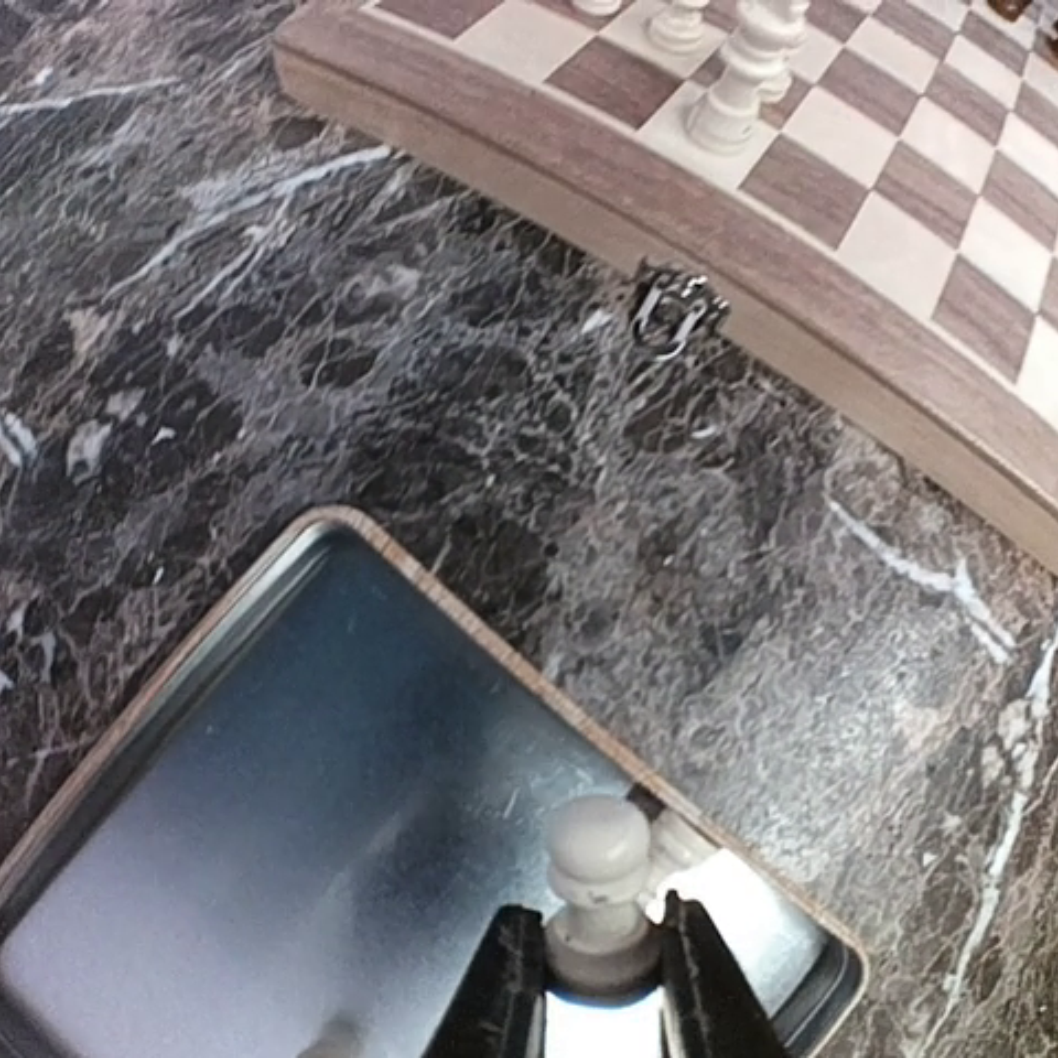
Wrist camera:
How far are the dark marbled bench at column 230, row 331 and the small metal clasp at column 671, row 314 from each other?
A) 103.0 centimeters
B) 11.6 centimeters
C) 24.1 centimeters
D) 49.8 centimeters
B) 11.6 centimeters

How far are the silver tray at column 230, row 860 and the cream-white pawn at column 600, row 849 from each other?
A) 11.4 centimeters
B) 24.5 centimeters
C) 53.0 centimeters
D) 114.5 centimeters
A) 11.4 centimeters

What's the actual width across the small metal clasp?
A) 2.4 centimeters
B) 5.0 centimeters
A) 2.4 centimeters

